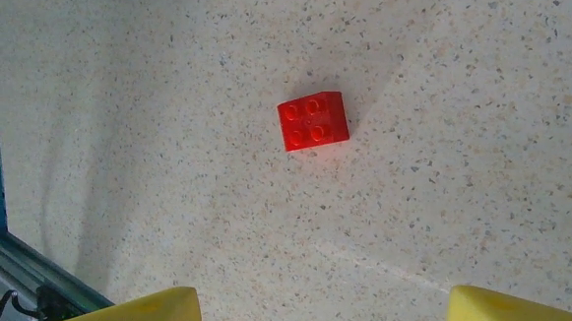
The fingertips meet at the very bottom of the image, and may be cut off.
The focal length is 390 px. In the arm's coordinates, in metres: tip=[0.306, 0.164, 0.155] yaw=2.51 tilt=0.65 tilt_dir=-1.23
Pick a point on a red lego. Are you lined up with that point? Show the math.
Red lego: at (313, 120)
Where the gripper would land if it went straight down: (460, 198)
Error right in the picture ≈ -0.083 m
Error up in the picture ≈ 0.044 m
Picture right, in the arm's axes = (cos(yaw), sin(yaw)) = (cos(2.51), sin(2.51)) = (-0.807, 0.590)
Picture up, in the arm's axes = (-sin(yaw), cos(yaw)) = (-0.590, -0.807)
Move = error right × picture right + error up × picture up = -0.083 × (-0.807, 0.590) + 0.044 × (-0.590, -0.807) = (0.041, -0.084) m
New position = tip + move = (0.306, 0.164) + (0.041, -0.084) = (0.347, 0.080) m
Length of the move = √(0.041² + (-0.084)²) = 0.093 m
Lined up (within 0.02 m)? 0.093 ≥ 0.02, so no
